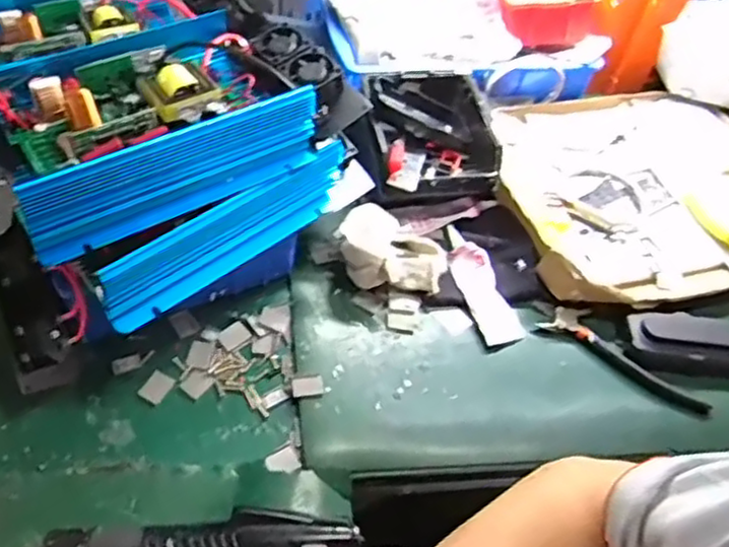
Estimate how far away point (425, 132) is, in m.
0.657
